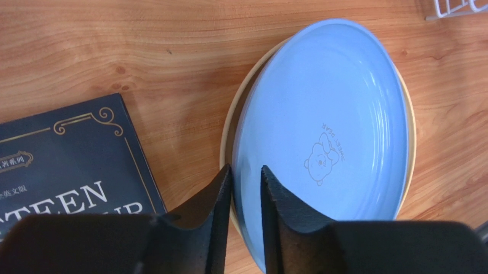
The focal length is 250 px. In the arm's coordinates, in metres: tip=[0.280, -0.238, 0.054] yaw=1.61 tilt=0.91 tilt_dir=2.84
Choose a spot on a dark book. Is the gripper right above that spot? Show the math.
Dark book: pixel (69, 165)
Going straight down, the gripper lands at: (244, 169)
Gap right in the image ≈ -0.095 m
Gap up in the image ≈ 0.005 m
Image right, in the arm's axes = (cos(yaw), sin(yaw)) = (cos(1.61), sin(1.61)) = (-0.039, 0.999)
Image up, in the arm's axes = (-sin(yaw), cos(yaw)) = (-0.999, -0.039)
Move = gap right × image right + gap up × image up = -0.095 × (-0.039, 0.999) + 0.005 × (-0.999, -0.039) = (-0.001, -0.095) m
New position = tip + move = (0.280, -0.238) + (-0.001, -0.095) = (0.279, -0.333) m
Distance to move = √((-0.001)² + (-0.095)²) = 0.095 m
Lined up (within 0.02 m)? 0.095 ≥ 0.02, so no
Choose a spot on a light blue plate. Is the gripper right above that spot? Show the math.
Light blue plate: pixel (332, 142)
Going straight down, the gripper lands at: (244, 169)
Gap right in the image ≈ 0.088 m
Gap up in the image ≈ 0.015 m
Image right, in the arm's axes = (cos(yaw), sin(yaw)) = (cos(1.61), sin(1.61)) = (-0.039, 0.999)
Image up, in the arm's axes = (-sin(yaw), cos(yaw)) = (-0.999, -0.039)
Move = gap right × image right + gap up × image up = 0.088 × (-0.039, 0.999) + 0.015 × (-0.999, -0.039) = (-0.018, 0.087) m
New position = tip + move = (0.280, -0.238) + (-0.018, 0.087) = (0.262, -0.151) m
Distance to move = √((-0.018)² + 0.087²) = 0.089 m
Lined up (within 0.02 m)? 0.089 ≥ 0.02, so no
